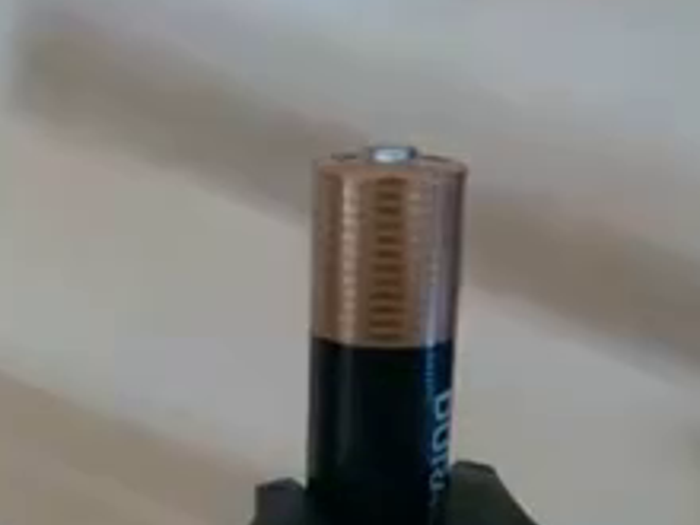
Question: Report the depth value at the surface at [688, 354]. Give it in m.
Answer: 0.220m

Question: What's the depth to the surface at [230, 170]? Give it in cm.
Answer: 21.6cm

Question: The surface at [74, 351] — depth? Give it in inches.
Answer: 8.6in

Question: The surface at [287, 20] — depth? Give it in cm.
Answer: 21.5cm

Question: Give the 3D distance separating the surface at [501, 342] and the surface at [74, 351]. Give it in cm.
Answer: 9.0cm

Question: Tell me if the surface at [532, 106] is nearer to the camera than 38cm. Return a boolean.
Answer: true

